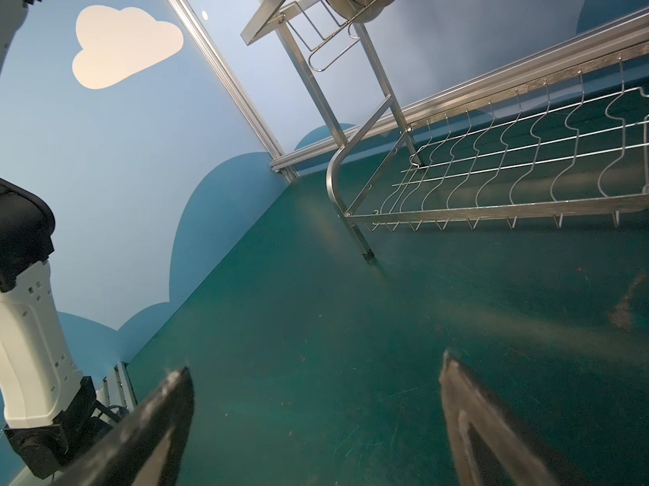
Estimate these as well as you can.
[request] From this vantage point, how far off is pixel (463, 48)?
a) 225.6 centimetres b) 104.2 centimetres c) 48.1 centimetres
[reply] c
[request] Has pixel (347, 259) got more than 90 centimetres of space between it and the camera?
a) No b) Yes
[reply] a
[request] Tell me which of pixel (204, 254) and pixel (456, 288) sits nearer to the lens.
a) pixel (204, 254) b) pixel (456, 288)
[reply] b
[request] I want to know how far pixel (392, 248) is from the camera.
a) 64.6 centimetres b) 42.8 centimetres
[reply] b
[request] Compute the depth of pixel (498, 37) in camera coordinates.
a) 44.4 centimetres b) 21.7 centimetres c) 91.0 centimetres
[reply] a
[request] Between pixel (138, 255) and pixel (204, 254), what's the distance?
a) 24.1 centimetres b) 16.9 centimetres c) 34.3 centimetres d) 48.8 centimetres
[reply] b
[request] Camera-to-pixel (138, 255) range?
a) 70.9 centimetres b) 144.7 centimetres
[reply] a
